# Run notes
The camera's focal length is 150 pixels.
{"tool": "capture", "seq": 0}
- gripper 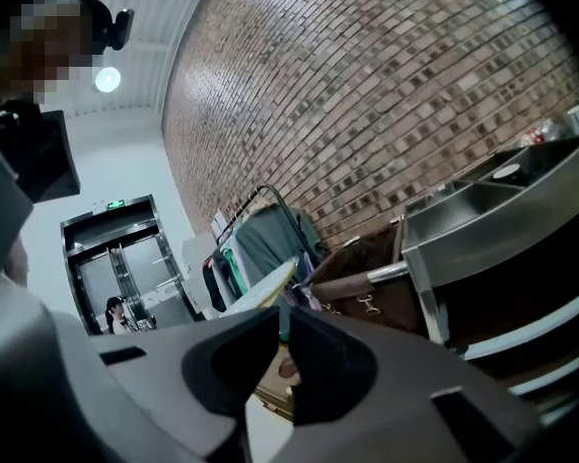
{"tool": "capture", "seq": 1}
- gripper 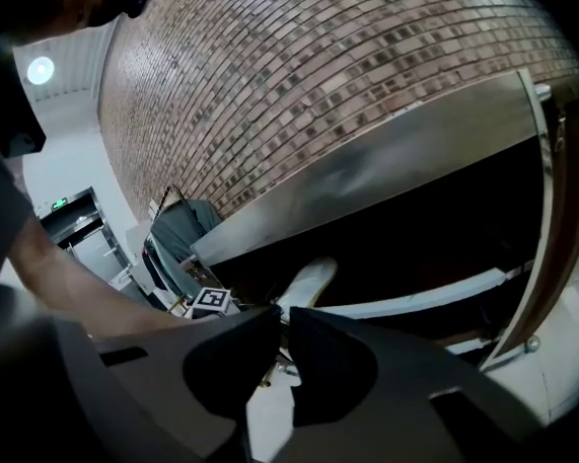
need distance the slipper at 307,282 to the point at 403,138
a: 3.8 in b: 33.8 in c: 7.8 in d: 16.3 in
d: 16.3 in
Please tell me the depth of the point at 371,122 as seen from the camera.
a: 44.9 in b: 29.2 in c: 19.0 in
c: 19.0 in
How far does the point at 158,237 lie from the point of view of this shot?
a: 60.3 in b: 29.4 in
b: 29.4 in
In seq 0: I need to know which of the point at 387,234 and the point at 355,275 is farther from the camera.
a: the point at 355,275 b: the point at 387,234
b: the point at 387,234
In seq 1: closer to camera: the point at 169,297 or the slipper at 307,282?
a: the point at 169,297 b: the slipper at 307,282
b: the slipper at 307,282
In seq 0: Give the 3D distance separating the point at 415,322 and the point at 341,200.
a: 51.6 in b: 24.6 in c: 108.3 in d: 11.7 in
b: 24.6 in
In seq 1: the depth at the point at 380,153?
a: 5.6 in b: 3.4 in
a: 5.6 in
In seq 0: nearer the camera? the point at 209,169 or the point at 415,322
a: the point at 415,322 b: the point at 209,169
a: the point at 415,322
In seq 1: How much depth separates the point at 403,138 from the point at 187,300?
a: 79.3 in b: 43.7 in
b: 43.7 in
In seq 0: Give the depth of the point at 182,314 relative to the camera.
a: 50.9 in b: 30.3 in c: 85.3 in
c: 85.3 in
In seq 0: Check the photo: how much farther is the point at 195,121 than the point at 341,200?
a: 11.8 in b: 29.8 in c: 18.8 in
b: 29.8 in
